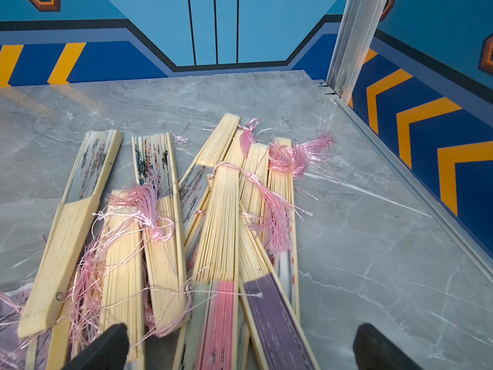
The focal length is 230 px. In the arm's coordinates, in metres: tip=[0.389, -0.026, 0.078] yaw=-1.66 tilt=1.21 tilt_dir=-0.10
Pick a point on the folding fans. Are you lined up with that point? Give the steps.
Folding fans: at (221, 234)
Going straight down, the gripper lands at: (241, 361)
Gap right in the image ~ -0.016 m
Gap up in the image ~ 0.073 m
Image right, in the arm's axes = (cos(yaw), sin(yaw)) = (cos(-1.66), sin(-1.66)) = (-0.089, -0.996)
Image up, in the arm's axes = (-sin(yaw), cos(yaw)) = (0.996, -0.089)
Move = gap right * image right + gap up * image up = -0.016 * (-0.089, -0.996) + 0.073 * (0.996, -0.089) = (0.074, 0.009) m
New position = tip + move = (0.389, -0.026) + (0.074, 0.009) = (0.463, -0.017) m
Length of the move = sqrt(0.074**2 + 0.009**2) = 0.075 m
Lined up (within 0.02 m)? 0.075 >= 0.02, so no
